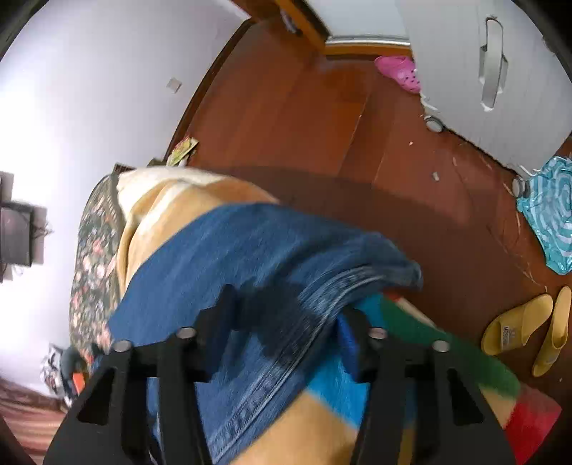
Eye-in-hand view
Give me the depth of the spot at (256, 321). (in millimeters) Its depth is about 107 mm.
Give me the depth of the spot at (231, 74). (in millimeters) Its depth is about 1132 mm.
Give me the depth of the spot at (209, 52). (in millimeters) Its depth is about 1150 mm.
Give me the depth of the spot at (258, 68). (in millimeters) Its depth is about 978 mm.
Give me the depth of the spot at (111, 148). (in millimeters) Its depth is about 1024 mm.
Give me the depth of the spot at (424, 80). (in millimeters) Its depth is about 302 mm.
